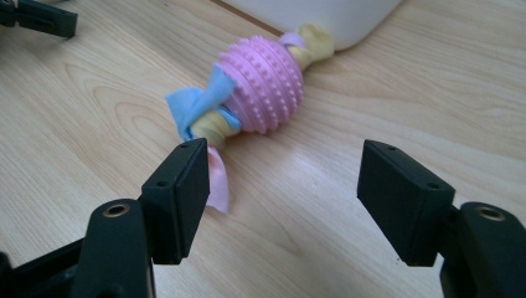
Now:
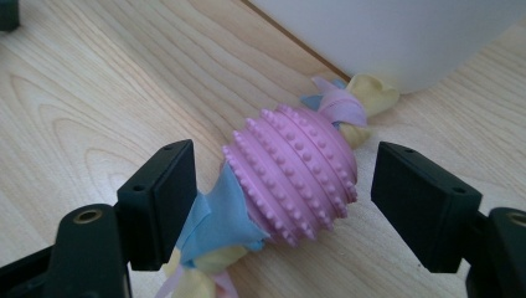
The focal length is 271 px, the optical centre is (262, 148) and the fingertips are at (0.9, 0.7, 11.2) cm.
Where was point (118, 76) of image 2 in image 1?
[142, 59]
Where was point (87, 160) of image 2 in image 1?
[117, 110]
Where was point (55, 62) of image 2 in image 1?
[97, 54]
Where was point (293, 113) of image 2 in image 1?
[263, 40]
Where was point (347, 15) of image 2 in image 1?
out of view
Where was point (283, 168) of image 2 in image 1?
[258, 66]
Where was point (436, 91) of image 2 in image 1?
[367, 50]
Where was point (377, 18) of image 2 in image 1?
out of view
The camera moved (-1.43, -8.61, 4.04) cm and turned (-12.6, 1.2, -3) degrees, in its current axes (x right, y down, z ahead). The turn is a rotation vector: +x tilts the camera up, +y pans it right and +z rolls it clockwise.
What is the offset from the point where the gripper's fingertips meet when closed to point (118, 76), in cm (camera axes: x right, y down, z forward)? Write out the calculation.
In image 1: (142, 59)
Lens distortion: small
With the camera's turn undone = (142, 59) rotated by (12.6, -1.2, 3) degrees = (129, -22)
Disparity in y = -22 - 76 = -98 px
Pixels from centre = -22 - 148 = -170 px
Depth = (focal length × move down - pixels from centre × move ahead) / disparity = (271 × (-8.61) - (-170) × 4.04) / (-98) = (-2333.31 - (-686.8)) / (-98) = -1646.51 / (-98) = 16.8 cm
Right of the camera = (x - centre x) × depth / focal length = (118 - 262) × 16.8 / 271 = -8.9 cm
Down from the camera = (y - centre y) × depth / focal length = (76 - 148) × 16.8 / 271 = -4.5 cm
Offset = (right, down, depth) - fingertips = (-8.9, -4.5, 16.8) - (0.9, 0.7, 11.2) = (-9.8, -5.2, 5.6) cm
Between the fingers? no
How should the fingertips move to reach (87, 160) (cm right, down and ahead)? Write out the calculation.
In image 1: (117, 110)
Lens distortion: small
With the camera's turn undone = (117, 110) rotated by (12.6, -1.2, 3) degrees = (104, 37)
Disparity in y = 37 - 160 = -123 px
Pixels from centre = 37 - 148 = -111 px
Depth = (focal length × move down - pixels from centre × move ahead) / disparity = (271 × (-8.61) - (-111) × 4.04) / (-123) = (-2333.31 - (-448.44)) / (-123) = -1884.87 / (-123) = 15.3 cm
Right of the camera = (x - centre x) × depth / focal length = (87 - 262) × 15.3 / 271 = -9.9 cm
Down from the camera = (y - centre y) × depth / focal length = (160 - 148) × 15.3 / 271 = 0.7 cm
Offset = (right, down, depth) - fingertips = (-9.9, 0.7, 15.3) - (0.9, 0.7, 11.2) = (-10.8, 0.0, 4.1) cm
Between the fingers? no
